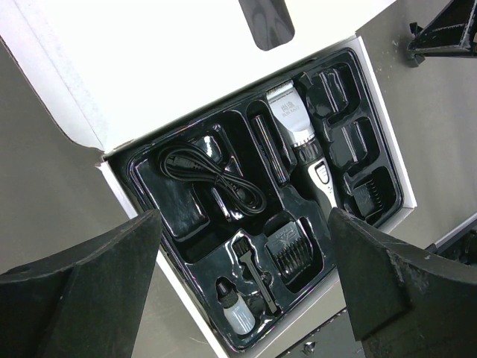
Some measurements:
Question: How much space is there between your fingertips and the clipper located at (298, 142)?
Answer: Roughly 147 millimetres

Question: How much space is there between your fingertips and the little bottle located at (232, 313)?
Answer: Roughly 136 millimetres

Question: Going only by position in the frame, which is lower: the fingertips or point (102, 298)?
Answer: Point (102, 298)

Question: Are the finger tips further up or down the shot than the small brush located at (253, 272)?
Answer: Up

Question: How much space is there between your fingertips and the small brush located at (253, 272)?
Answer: Roughly 123 millimetres

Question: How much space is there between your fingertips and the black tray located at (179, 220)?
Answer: Roughly 132 millimetres

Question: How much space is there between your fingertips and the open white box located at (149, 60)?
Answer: Roughly 128 millimetres

